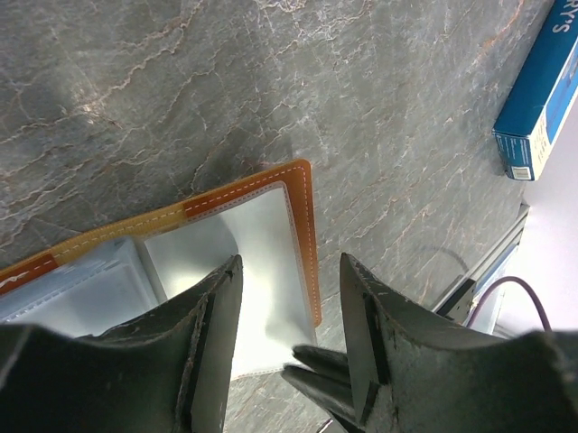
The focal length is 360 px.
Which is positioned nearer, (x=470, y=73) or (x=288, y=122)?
(x=288, y=122)

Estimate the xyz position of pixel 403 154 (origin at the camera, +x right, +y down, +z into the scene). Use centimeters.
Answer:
(7.5, -4.3, 24.3)

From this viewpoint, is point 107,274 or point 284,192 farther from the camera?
point 284,192

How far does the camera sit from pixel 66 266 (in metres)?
0.114

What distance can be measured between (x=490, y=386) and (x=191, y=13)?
5.13 inches

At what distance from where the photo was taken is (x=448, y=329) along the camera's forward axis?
0.072 m

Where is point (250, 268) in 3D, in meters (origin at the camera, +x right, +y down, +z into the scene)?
(-0.019, 0.022, 0.156)

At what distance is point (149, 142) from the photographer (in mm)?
122

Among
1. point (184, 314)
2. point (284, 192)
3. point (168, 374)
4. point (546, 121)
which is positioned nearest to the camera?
point (168, 374)

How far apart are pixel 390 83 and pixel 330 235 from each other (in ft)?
0.317

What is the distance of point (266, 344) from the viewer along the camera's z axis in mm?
176

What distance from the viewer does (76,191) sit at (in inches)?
4.40

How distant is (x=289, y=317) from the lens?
0.578 ft

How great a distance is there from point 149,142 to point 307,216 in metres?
0.076

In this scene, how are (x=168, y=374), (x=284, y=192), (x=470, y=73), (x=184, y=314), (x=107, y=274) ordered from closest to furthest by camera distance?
(x=168, y=374)
(x=184, y=314)
(x=107, y=274)
(x=284, y=192)
(x=470, y=73)

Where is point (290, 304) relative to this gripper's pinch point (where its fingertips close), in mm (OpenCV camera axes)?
(0, 23, 25)

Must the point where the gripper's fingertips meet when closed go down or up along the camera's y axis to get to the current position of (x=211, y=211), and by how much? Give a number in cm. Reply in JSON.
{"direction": "up", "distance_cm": 2.2}

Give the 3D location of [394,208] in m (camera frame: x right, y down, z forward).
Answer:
(0.073, -0.006, 0.260)

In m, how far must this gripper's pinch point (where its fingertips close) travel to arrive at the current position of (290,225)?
0.019

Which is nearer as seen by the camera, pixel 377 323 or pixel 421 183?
pixel 377 323

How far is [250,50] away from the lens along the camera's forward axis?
0.137 meters

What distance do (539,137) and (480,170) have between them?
68 millimetres

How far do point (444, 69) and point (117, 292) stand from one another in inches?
9.54

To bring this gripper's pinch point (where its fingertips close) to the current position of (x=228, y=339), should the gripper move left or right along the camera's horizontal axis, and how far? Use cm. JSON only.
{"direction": "left", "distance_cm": 2.0}

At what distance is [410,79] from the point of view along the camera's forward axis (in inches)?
8.62

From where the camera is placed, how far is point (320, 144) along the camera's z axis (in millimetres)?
183

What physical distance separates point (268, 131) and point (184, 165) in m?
0.042
